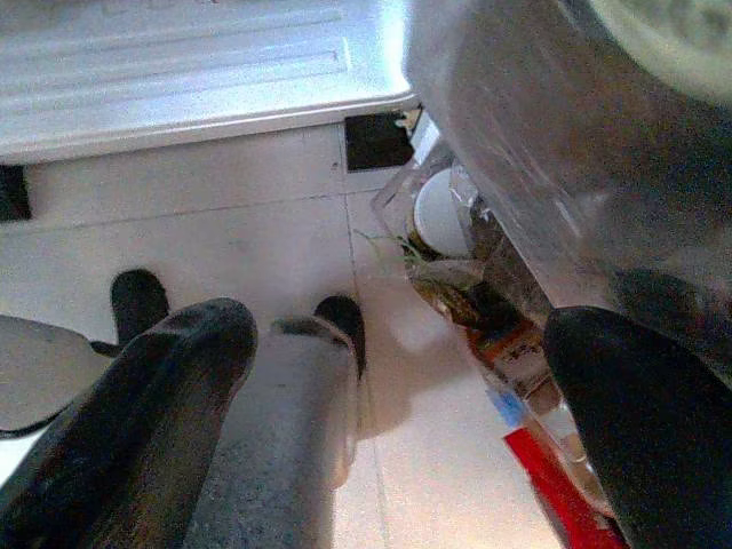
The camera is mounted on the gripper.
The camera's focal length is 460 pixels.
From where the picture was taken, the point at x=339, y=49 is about 0.51 m away.
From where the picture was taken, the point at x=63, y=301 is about 0.60 m away.
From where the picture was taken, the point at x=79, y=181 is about 0.59 m away.
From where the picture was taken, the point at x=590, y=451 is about 0.09 m away.
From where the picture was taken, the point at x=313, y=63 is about 0.52 m away.
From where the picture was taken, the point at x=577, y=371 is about 0.09 m away.
